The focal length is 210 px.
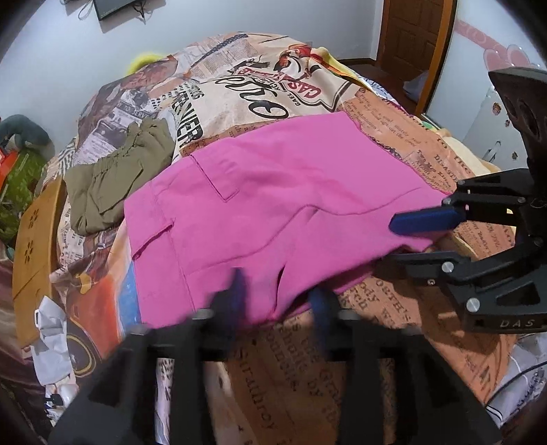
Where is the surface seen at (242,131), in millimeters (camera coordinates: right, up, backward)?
(-45, 133, -289)

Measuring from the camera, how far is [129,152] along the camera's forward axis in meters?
0.34

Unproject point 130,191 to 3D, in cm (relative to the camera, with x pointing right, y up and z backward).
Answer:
(-23.5, 5.1, -29.0)

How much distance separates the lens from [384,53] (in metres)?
1.43

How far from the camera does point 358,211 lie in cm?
15.6

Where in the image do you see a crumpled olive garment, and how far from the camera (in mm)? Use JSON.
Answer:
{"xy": [115, 178], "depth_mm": 314}

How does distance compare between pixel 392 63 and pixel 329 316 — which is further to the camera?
pixel 392 63

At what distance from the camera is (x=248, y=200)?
6.38 inches

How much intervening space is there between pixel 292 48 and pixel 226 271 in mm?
581

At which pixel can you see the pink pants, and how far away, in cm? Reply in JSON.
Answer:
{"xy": [261, 206], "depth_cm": 15.7}

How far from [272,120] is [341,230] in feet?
0.78

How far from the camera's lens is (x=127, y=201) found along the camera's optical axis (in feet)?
0.65

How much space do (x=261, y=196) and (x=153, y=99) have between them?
0.55 metres

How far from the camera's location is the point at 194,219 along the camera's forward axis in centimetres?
15.7

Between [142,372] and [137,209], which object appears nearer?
[142,372]

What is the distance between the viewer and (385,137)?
0.30 meters

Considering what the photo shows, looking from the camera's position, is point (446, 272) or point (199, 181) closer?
point (446, 272)

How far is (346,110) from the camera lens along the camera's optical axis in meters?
0.33

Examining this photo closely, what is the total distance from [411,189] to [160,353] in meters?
0.23
